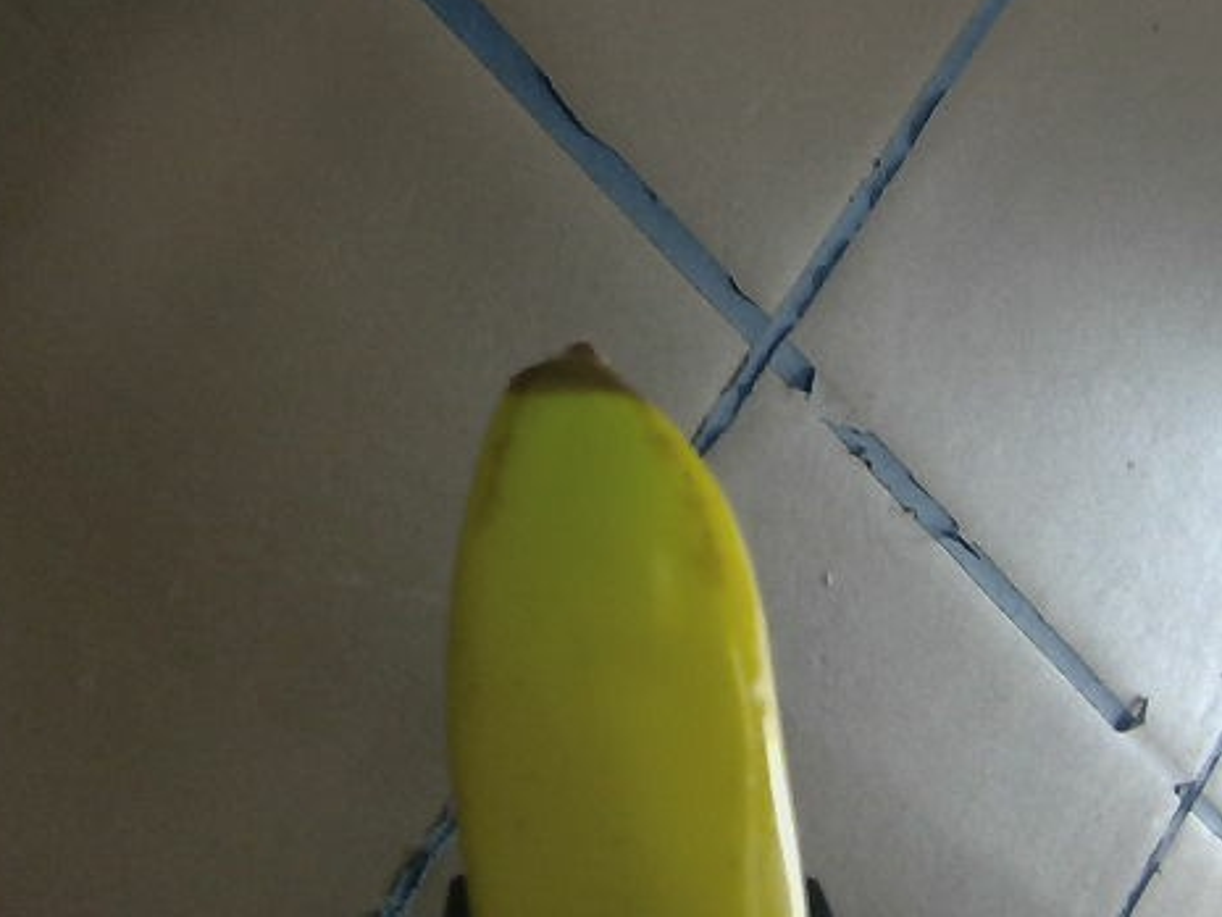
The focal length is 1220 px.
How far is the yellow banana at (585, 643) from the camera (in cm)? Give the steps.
Real size ≈ 3.4 cm
Endpoints: (449, 660), (762, 621)
Size in the image = √((762 - 449)² + (660 - 621)²) = 315 px
Distance = focal length × real size / size in the image = 1220 × 3.4 / 315 = 13.2 cm
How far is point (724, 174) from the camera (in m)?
0.322
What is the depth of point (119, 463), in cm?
25.2
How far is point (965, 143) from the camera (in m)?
0.369
